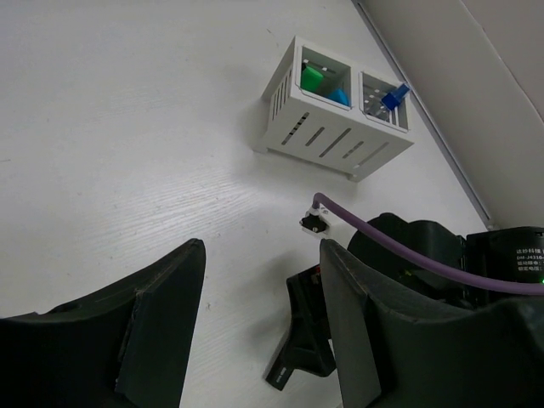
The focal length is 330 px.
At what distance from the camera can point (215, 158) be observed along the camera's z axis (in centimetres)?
46.8

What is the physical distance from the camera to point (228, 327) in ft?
1.30

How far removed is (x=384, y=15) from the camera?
2.495 feet

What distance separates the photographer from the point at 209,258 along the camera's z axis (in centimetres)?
41.6

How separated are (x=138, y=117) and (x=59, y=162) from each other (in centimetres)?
11.3

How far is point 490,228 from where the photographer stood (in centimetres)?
67.5

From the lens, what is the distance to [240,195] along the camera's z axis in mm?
463

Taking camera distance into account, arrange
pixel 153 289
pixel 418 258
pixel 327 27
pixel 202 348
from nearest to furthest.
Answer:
pixel 153 289
pixel 418 258
pixel 202 348
pixel 327 27

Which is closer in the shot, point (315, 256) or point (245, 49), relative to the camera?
point (315, 256)

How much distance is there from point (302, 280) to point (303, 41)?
1.009 ft

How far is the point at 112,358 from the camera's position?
6.5 cm

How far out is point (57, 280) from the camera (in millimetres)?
345

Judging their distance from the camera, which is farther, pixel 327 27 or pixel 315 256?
pixel 327 27

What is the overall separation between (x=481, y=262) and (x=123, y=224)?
1.196ft

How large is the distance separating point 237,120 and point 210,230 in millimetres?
181

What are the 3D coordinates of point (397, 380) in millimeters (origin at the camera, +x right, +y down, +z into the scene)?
(23, 33, 63)

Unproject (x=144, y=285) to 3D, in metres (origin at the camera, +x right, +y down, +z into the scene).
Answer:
(-0.036, 0.021, 0.091)

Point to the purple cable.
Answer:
[398, 246]
